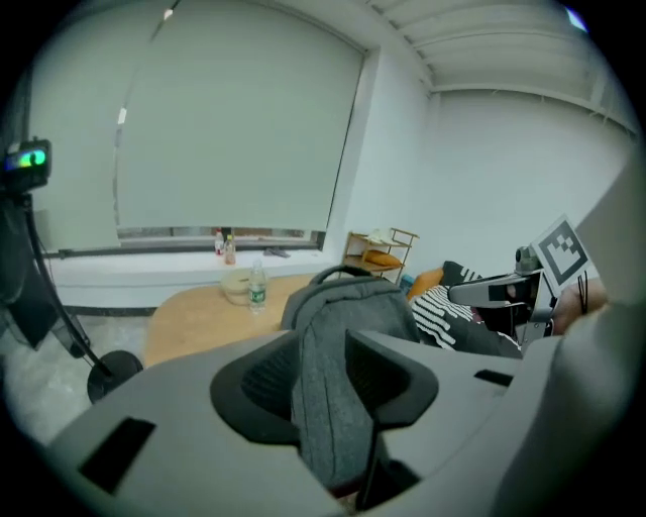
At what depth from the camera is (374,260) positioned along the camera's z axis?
167.4 centimetres

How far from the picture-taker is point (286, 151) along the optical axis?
1.146 metres

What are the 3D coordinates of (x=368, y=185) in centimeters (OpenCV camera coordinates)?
(46.3, -75.4, 146.4)

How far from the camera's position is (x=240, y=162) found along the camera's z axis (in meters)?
0.999

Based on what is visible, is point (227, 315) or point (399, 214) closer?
point (227, 315)

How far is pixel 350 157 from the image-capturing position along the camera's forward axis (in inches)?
53.31

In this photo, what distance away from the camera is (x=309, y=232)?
6.410 ft

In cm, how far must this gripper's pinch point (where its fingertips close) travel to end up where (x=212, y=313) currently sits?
67.0

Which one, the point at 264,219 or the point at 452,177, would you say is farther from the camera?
the point at 452,177

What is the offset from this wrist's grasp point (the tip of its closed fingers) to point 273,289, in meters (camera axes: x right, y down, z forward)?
(-0.302, 0.128, 0.732)

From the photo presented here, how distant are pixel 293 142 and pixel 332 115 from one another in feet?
1.731

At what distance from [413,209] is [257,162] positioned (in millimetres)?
2131

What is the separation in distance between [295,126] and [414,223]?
1983mm

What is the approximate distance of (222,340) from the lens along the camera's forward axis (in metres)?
0.443

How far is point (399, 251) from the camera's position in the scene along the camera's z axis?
2.136 metres

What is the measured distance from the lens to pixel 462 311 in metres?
1.102

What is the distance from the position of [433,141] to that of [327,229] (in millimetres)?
2104

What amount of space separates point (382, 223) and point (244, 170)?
1.591 m

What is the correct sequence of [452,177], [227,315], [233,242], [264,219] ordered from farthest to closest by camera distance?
[452,177] → [264,219] → [233,242] → [227,315]

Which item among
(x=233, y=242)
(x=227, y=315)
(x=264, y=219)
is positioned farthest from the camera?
(x=264, y=219)

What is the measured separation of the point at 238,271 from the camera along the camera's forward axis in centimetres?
75.3

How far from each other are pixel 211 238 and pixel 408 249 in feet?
7.365

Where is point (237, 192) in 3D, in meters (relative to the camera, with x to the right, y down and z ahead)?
(-0.701, -0.532, 1.087)

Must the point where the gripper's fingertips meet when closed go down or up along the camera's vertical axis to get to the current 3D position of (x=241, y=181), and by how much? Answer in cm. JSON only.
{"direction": "up", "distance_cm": 67.0}

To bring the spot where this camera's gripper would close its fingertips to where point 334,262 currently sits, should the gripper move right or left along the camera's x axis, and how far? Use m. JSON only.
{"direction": "right", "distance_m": 0.108}

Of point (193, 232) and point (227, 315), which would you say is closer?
point (227, 315)

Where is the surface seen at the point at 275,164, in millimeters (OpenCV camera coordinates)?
(-417, -797, 1146)
